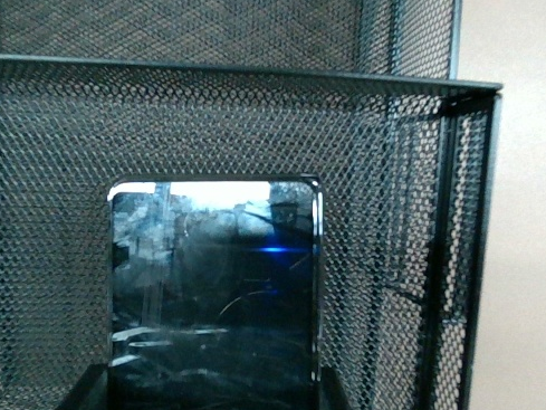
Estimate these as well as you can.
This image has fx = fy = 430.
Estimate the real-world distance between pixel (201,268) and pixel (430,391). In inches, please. Approximately 4.5 in
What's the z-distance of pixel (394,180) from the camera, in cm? Approximately 21.7 cm
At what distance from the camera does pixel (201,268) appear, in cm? Approximately 13.8 cm
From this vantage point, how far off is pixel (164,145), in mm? Approximately 287 mm
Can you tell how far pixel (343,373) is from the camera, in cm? Approximately 30.3 cm
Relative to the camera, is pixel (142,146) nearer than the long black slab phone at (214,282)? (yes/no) No
